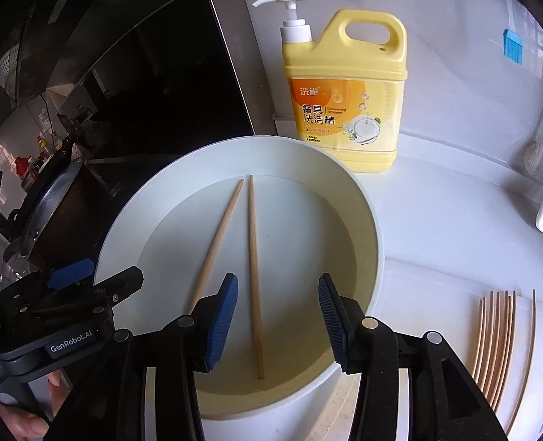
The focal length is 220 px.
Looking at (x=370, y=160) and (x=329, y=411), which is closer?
(x=329, y=411)

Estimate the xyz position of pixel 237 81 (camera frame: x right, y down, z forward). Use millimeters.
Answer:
(-45, -182, 248)

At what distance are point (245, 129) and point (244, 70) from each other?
91mm

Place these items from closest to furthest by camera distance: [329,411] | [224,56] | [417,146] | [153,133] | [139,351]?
[139,351] < [329,411] < [224,56] < [417,146] < [153,133]

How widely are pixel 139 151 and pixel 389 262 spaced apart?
555 millimetres

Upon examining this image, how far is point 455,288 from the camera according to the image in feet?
0.521

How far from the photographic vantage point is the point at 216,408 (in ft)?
0.347

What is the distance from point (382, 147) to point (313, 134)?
3.52 inches

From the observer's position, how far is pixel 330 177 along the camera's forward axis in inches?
8.50

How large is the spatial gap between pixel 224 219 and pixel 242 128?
0.485 feet

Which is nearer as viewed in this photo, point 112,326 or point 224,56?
point 112,326

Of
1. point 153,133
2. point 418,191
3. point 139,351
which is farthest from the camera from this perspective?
point 153,133

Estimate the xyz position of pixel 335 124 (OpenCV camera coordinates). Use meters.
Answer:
(0.074, -0.113, 0.237)

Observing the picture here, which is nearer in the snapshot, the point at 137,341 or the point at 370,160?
the point at 137,341

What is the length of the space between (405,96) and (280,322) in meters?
0.326

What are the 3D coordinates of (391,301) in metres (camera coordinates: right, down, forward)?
(0.111, 0.074, 0.174)

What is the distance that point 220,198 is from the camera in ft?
0.925

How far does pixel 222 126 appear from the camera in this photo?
0.319 meters

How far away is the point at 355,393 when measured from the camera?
5.25 inches

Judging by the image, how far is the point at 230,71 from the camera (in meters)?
0.235

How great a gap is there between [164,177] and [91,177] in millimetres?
130

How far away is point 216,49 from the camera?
0.211 metres

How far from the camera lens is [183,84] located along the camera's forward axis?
270 millimetres
